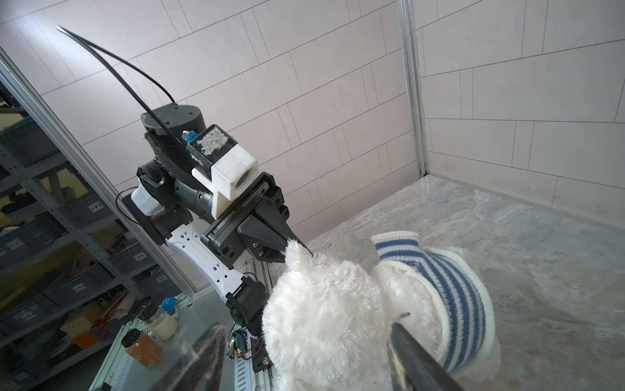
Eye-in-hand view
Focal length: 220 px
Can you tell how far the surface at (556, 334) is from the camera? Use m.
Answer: 0.358 metres.
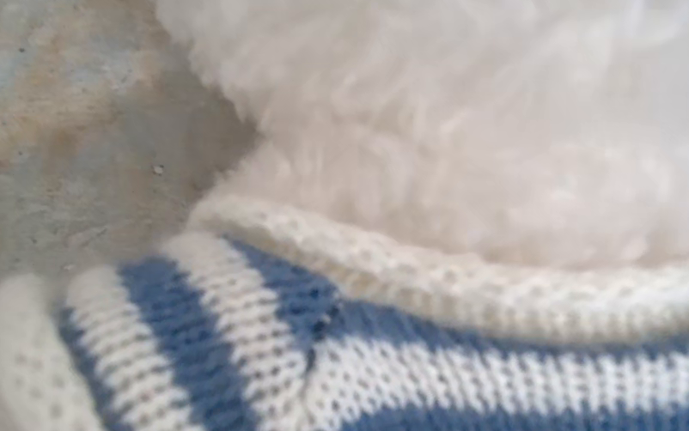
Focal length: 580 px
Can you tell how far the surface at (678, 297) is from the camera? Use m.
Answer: 0.072 metres.
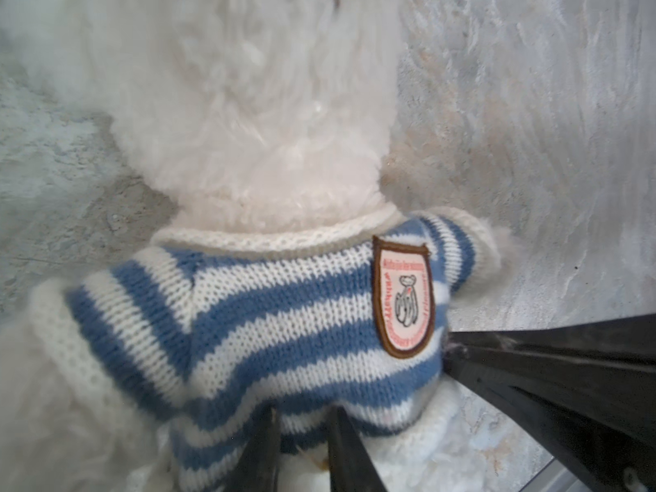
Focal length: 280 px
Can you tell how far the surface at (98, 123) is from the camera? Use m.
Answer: 0.127 metres.
